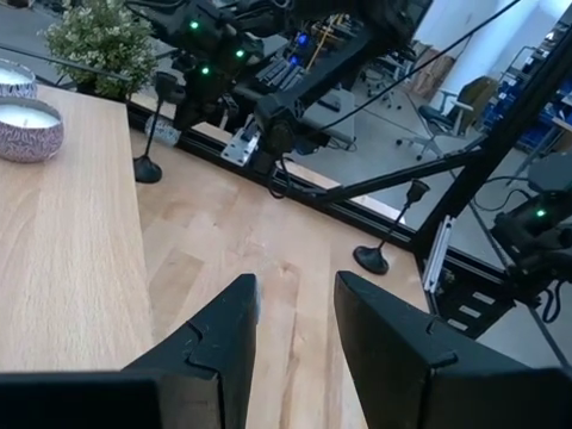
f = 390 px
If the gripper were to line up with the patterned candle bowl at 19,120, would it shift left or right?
left
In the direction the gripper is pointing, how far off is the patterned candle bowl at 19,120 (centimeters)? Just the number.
23.3
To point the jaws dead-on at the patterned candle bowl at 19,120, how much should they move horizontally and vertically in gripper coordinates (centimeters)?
21.0 left; 2.3 up
